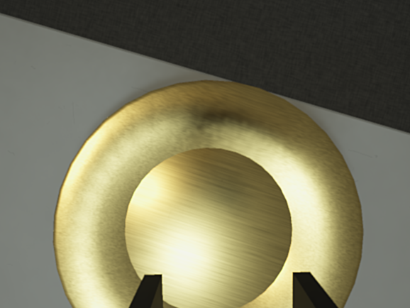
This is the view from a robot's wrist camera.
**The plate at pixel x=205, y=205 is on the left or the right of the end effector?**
Left

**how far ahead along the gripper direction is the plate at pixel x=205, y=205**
Around 4.5 inches

